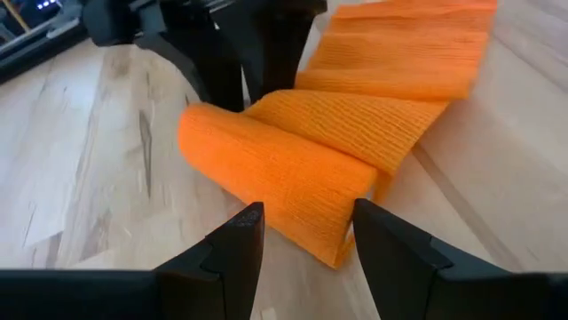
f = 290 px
Query: Calculate the tool-frame translation, excluding approach, that aligns the gripper with the single roll at (x=276, y=181).
Result: left by 0.014 meters, up by 0.006 meters
Query: Forward distance along the gripper's axis, fingertips to the single roll at (x=276, y=181)?
Result: around 0.017 meters
